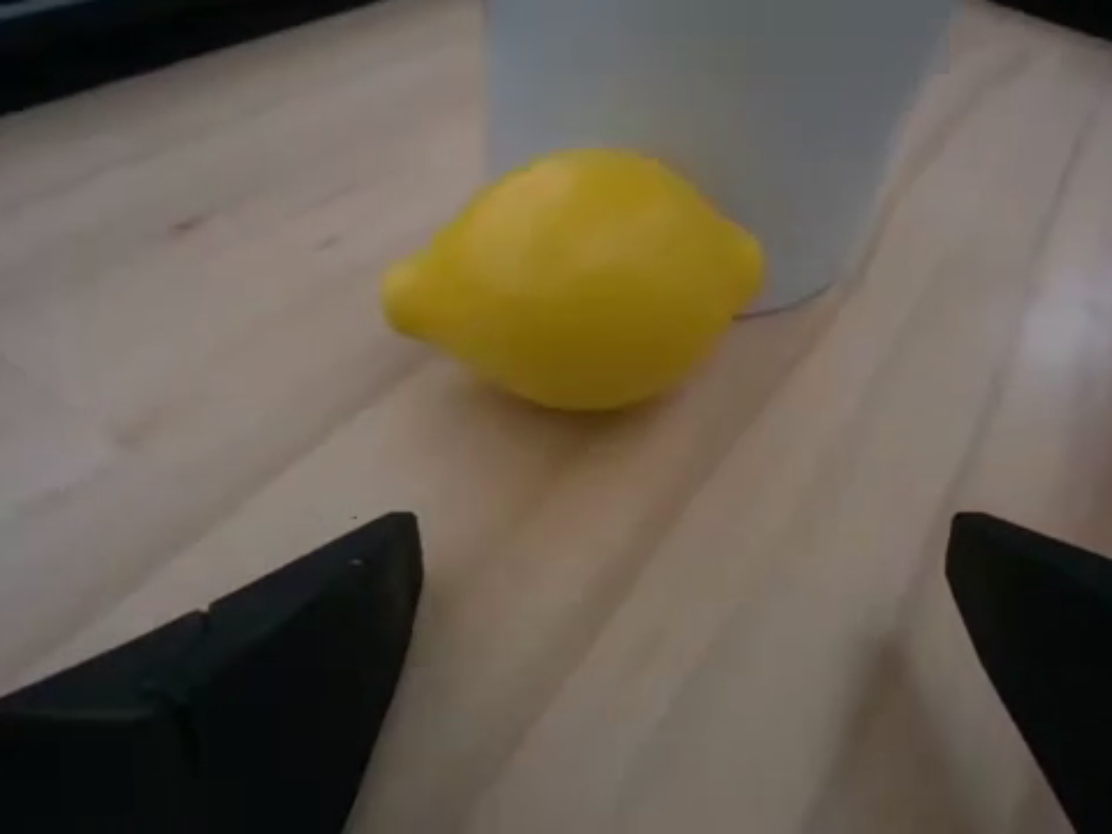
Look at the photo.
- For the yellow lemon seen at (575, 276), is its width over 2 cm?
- yes
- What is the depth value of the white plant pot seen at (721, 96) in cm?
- 12.6 cm
